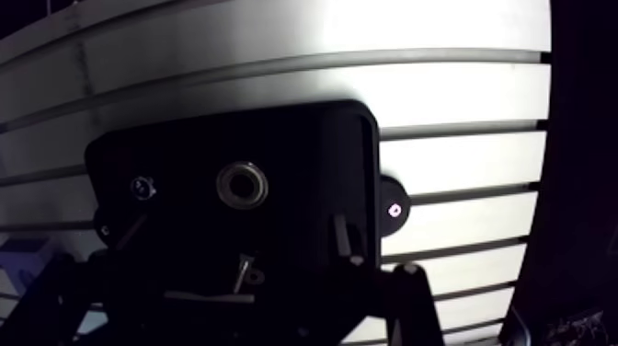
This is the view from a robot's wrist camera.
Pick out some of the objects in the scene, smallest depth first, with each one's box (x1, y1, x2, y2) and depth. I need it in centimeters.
- metal ring: [216, 162, 269, 210], 22.5 cm
- metal bolt: [131, 177, 156, 201], 22.6 cm
- metal bolt: [388, 203, 402, 218], 23.2 cm
- metal bolt: [233, 254, 254, 294], 24.6 cm

